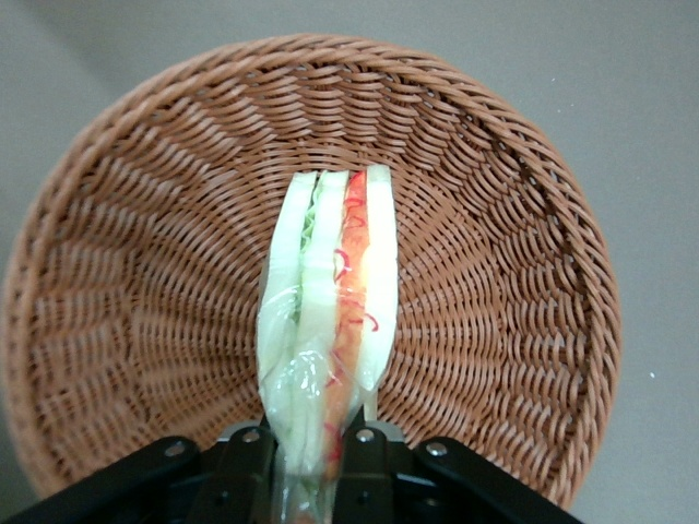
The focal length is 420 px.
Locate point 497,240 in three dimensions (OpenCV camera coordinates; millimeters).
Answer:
(83, -15, 241)

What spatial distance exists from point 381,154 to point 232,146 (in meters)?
0.082

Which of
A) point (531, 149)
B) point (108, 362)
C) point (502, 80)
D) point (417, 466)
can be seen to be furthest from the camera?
point (502, 80)

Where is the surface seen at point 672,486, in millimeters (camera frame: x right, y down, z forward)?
(204, 140, 270)

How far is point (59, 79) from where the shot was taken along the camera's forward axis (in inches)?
9.47

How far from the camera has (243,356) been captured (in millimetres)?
240

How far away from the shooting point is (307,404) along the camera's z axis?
0.132 metres

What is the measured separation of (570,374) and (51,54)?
13.15 inches

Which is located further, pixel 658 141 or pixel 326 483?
pixel 658 141

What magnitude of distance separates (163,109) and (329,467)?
17.0cm

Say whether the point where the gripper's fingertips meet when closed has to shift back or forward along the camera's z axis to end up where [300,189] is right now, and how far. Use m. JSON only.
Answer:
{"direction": "forward", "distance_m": 0.026}

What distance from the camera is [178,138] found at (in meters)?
0.209

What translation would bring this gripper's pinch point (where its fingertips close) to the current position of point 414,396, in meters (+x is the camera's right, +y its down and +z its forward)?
(0.048, 0.023, 0.083)

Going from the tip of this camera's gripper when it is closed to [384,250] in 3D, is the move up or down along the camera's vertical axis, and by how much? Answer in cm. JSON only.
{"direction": "up", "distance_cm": 5.9}

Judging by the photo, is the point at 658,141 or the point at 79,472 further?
the point at 658,141

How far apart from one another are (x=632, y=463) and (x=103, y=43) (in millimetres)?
410

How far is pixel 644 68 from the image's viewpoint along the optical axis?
0.840 feet

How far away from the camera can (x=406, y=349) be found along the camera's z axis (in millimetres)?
243

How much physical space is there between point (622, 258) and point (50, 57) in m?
0.358

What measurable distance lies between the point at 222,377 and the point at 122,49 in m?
0.196

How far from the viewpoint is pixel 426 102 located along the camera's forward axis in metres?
0.207

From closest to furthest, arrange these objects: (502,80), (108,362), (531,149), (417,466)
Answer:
1. (417,466)
2. (531,149)
3. (108,362)
4. (502,80)

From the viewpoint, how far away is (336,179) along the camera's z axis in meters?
0.193

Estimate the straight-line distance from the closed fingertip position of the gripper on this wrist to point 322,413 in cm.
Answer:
3.3

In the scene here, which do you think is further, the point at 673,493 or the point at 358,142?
the point at 673,493

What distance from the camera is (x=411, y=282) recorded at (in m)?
0.241

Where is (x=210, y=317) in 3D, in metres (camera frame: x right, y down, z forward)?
(-0.080, 0.028, 0.238)
